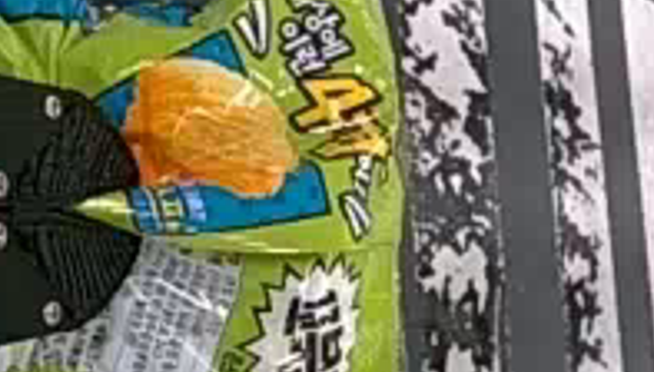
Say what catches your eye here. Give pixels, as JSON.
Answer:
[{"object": "green snack bag", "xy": [307, 360]}]

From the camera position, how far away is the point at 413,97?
73.79 inches

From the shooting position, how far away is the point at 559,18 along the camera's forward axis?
2.530 metres

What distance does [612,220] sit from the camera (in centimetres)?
261.9

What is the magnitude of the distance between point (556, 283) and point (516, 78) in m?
0.672

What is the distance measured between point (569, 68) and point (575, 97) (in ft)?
0.359

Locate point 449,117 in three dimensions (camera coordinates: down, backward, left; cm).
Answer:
(-18.8, -198.5, -34.1)

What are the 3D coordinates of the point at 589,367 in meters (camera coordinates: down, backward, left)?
(0.608, -2.351, -0.881)

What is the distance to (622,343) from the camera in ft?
8.347

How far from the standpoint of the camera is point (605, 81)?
2.748 meters

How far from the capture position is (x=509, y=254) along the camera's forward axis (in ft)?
6.884

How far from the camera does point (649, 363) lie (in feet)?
8.822

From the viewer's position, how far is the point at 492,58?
218.5cm
